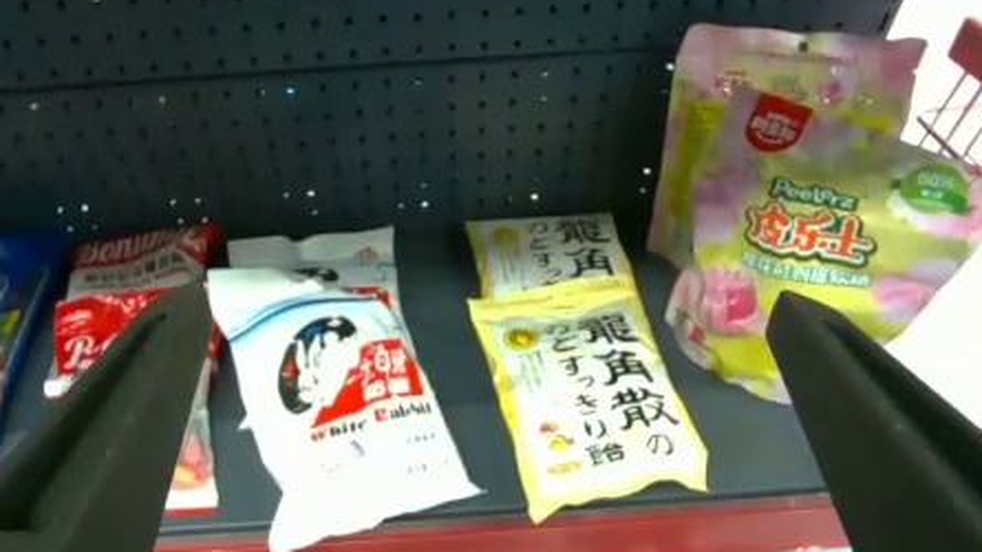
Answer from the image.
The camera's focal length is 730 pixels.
What width must the gripper clear to close on the white bag at (343, 387)? Tell me briefly. -> My estimate is 11.5 cm.
Estimate the distance from the camera to the pink pouch at (795, 177). Tell me briefly. -> Maybe 44.2 cm.
